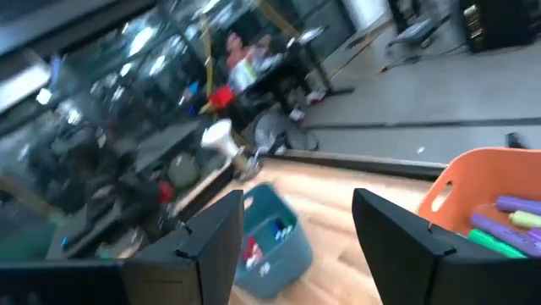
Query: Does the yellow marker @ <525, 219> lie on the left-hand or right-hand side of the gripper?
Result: Right.
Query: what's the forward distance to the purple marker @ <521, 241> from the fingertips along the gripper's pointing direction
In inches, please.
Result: 5.2 in.
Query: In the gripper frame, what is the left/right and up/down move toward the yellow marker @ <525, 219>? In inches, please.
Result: 10.3 in right; 4.6 in down.
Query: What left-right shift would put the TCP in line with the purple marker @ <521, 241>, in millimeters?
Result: 241 mm right.
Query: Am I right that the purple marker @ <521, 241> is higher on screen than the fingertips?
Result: No.
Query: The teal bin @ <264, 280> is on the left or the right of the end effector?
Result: Left.
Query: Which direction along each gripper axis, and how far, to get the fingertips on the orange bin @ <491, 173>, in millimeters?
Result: 251 mm right; 84 mm down; 204 mm forward.
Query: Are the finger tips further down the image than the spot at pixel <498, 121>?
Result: Yes.
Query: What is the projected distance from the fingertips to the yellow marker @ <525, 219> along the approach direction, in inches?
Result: 6.2 in.
